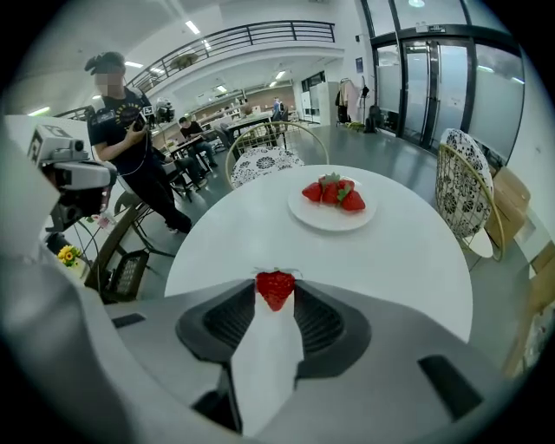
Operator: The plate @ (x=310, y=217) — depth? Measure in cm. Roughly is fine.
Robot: 20
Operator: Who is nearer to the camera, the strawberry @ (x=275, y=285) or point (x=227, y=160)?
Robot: strawberry @ (x=275, y=285)
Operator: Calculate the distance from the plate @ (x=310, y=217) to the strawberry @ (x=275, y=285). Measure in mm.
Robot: 123
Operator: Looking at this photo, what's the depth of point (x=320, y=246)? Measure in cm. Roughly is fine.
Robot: 17
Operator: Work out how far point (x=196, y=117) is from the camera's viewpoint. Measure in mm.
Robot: 3374
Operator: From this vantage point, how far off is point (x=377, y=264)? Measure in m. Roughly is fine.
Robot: 0.13
